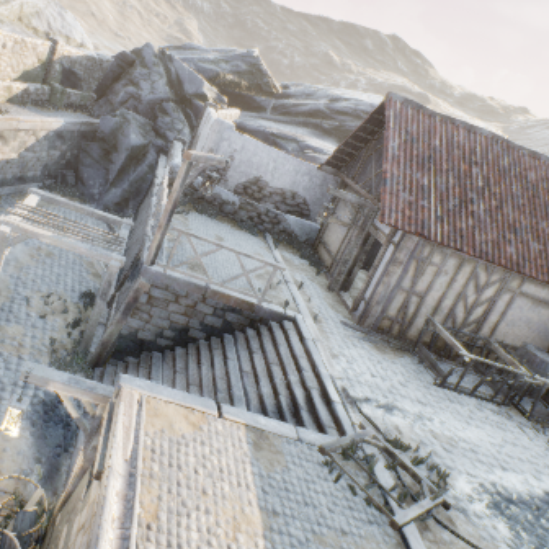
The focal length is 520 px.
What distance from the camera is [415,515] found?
27.9 feet

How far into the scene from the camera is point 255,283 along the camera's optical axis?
573 inches

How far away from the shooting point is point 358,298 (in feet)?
50.2

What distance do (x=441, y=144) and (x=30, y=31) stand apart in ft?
83.1

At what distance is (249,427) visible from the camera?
8.84 meters

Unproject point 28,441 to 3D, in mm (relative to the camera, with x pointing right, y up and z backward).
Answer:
(-5070, -3389, -10600)

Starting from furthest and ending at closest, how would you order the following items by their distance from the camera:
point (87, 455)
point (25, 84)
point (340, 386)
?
point (25, 84) → point (340, 386) → point (87, 455)

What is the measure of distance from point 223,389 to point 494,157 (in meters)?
10.3

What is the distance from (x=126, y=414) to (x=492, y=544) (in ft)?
19.2

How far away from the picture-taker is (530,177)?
53.4 feet

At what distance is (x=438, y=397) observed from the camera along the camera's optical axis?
42.9ft

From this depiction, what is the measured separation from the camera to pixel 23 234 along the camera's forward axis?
11895 mm

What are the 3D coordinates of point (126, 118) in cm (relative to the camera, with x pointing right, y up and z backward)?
(-743, 785, -2463)

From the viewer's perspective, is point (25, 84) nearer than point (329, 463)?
No

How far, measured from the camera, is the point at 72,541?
24.6 feet

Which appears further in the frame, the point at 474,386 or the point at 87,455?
the point at 474,386

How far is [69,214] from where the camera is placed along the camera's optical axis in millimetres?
21825

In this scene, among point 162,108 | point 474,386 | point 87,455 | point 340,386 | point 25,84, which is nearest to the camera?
point 87,455

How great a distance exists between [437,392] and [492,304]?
3371mm

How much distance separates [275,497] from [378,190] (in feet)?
33.0

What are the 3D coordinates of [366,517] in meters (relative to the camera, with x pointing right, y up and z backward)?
(1.22, -3.38, -8.30)

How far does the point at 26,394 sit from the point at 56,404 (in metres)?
0.70

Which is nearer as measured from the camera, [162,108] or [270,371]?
[270,371]
